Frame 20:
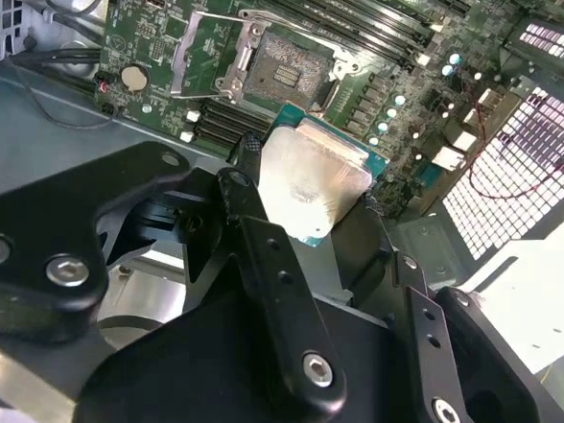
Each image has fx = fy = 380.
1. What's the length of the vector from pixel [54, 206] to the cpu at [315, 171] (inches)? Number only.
3.6
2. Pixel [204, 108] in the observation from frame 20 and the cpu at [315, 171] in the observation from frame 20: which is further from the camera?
pixel [204, 108] in the observation from frame 20
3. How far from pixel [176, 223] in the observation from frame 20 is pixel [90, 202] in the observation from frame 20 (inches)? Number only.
1.2
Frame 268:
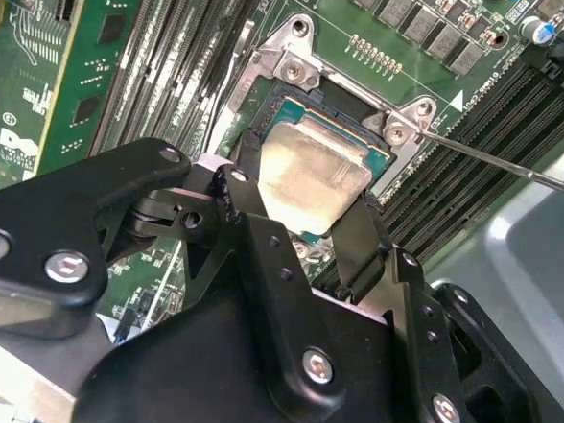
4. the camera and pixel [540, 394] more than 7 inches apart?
No
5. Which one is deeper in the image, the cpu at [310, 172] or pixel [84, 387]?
cpu at [310, 172]
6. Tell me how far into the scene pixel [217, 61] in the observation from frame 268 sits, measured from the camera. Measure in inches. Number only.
5.3
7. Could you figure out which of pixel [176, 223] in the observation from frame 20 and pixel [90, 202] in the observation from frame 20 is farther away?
pixel [176, 223] in the observation from frame 20
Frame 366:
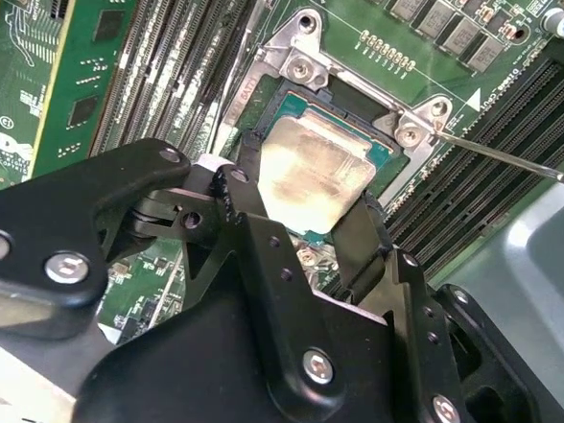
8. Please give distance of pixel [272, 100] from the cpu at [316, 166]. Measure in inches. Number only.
1.1
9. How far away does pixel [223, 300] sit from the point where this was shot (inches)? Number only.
2.9
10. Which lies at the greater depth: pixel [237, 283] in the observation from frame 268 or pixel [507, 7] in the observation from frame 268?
pixel [507, 7] in the observation from frame 268
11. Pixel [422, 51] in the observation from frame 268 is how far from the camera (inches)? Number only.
5.2
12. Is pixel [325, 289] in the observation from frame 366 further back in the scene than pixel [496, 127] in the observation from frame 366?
Yes
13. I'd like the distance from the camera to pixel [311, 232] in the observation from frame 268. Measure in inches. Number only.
6.3
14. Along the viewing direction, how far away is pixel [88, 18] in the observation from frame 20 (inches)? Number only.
11.6
